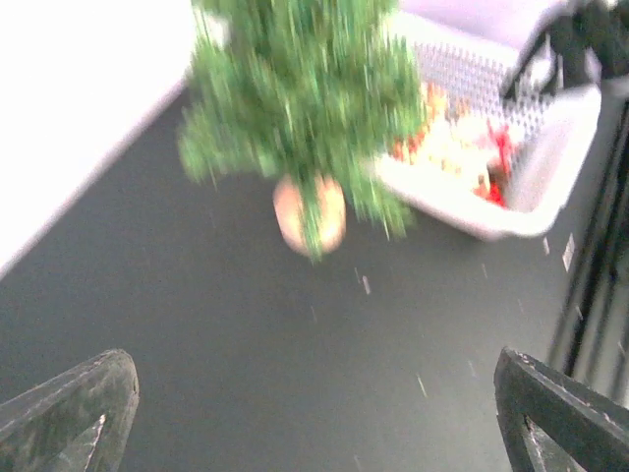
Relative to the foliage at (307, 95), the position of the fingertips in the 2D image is lower.
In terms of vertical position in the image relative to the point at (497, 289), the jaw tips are further down.
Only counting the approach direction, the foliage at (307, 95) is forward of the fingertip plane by 24cm.
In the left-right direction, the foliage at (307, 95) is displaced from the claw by 1cm to the left.
